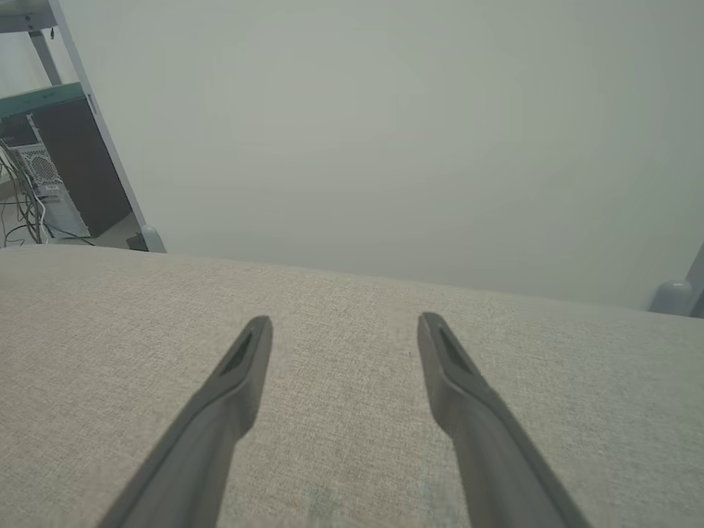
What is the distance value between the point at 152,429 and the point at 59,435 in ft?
0.174

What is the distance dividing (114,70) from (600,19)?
2.066ft

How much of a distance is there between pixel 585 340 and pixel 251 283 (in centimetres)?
25.7

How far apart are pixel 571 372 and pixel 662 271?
358 mm

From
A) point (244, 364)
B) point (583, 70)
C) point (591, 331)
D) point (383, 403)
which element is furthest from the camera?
point (583, 70)

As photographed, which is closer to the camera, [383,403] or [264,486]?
[264,486]

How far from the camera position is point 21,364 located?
9.35 inches

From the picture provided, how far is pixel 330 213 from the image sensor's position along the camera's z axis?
565mm

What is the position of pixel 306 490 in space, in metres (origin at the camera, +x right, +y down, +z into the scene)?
(-0.020, 0.099, 0.155)

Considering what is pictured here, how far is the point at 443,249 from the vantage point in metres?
0.536

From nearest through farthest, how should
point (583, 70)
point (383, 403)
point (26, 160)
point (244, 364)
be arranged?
point (244, 364) → point (383, 403) → point (583, 70) → point (26, 160)

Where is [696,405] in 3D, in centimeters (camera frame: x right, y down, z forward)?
(18.3, 7.5, 19.0)

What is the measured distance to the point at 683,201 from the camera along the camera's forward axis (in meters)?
0.404

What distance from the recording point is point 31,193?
908 millimetres

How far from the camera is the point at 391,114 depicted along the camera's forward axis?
1.495 ft

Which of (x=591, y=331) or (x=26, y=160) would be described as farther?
(x=26, y=160)

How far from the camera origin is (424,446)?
0.172 meters

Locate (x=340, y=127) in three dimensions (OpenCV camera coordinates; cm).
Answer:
(-1.6, -18.5, 48.5)

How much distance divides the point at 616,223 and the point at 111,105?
0.742 m

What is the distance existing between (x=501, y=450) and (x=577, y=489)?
0.130 meters

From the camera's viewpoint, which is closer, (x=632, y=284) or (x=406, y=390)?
(x=406, y=390)

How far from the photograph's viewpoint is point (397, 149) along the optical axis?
479 millimetres

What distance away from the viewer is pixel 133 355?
0.771 ft
